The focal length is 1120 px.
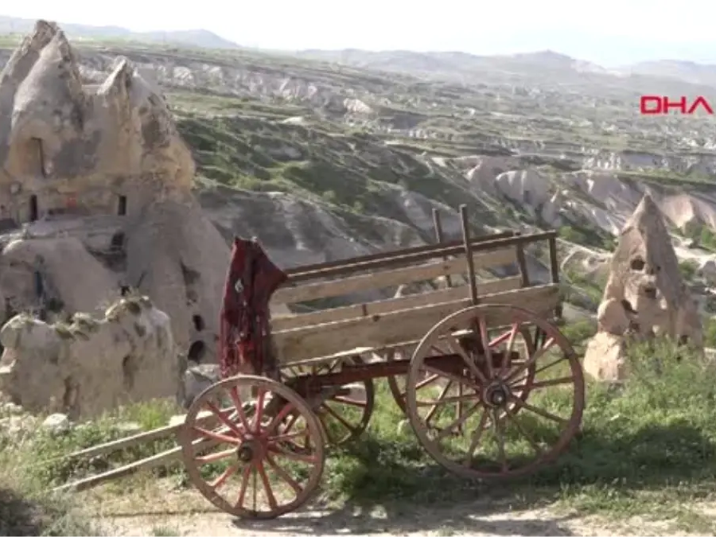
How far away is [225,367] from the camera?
8173 mm

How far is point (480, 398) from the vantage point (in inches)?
316

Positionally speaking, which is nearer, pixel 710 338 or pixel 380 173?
pixel 710 338

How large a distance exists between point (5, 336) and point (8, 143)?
12668 mm

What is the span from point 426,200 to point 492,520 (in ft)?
200

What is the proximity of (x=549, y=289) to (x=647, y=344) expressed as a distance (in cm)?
565

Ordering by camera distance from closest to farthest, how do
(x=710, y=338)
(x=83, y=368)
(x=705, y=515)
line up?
1. (x=705, y=515)
2. (x=83, y=368)
3. (x=710, y=338)

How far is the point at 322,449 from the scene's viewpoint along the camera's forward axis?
25.0 ft

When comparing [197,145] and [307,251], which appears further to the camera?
[197,145]

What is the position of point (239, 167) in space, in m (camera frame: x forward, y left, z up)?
(64.63, 6.80, 5.82)

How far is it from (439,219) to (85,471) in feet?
11.7

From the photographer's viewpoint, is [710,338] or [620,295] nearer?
[620,295]

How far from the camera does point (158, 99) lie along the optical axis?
27202mm

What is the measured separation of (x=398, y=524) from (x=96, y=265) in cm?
1975

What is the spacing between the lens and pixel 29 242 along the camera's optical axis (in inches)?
1005

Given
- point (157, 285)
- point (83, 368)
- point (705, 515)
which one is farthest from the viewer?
point (157, 285)

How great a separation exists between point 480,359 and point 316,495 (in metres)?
1.53

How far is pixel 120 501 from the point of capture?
26.1 feet

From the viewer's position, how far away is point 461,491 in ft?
26.0

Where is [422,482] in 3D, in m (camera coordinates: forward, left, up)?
(8.04, -0.47, -1.53)

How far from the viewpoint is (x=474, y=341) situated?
8.09 m

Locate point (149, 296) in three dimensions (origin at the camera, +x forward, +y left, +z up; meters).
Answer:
(24.70, 4.59, -0.61)

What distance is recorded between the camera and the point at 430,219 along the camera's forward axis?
2511 inches
